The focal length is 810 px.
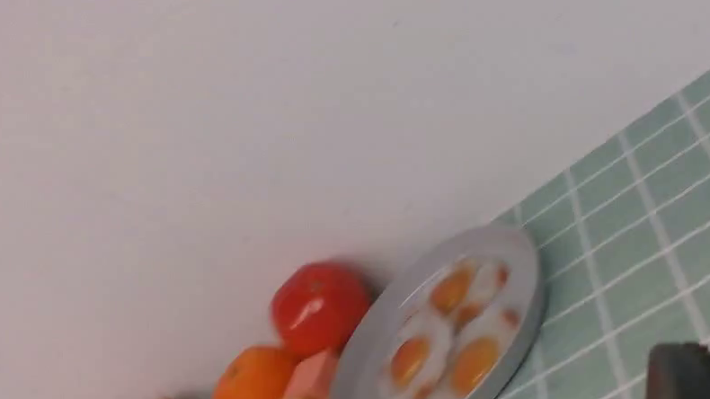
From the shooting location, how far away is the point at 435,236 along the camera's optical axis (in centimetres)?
65.1

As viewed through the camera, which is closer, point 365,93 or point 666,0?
point 666,0

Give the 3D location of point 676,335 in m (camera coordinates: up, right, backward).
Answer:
(-0.069, 0.163, -0.401)

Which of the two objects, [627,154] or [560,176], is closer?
[627,154]

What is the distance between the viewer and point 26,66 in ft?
1.96

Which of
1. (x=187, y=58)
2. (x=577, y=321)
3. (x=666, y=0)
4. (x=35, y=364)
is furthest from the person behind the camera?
(x=35, y=364)

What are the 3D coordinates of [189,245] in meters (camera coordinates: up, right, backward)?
(-0.037, -0.132, -0.674)

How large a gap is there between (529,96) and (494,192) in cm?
8.5

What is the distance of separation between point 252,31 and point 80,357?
1.171 ft

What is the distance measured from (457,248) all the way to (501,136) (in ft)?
0.30

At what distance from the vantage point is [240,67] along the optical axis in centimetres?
58.4

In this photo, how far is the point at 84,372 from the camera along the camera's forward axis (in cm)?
76.1

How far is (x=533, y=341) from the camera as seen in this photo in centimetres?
48.4

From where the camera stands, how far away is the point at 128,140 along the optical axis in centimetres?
62.4

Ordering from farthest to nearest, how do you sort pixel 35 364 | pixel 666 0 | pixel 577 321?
pixel 35 364
pixel 666 0
pixel 577 321

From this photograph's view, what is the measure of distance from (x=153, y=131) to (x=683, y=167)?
14.73 inches

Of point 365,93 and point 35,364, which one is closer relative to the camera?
point 365,93

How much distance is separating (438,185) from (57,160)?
284 millimetres

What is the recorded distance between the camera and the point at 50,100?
24.02 inches

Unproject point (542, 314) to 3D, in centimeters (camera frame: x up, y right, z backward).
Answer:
(-7.2, 11.7, -50.0)

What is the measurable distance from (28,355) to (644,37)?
1.909ft

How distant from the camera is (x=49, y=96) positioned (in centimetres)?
60.8

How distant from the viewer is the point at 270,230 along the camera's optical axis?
659 mm
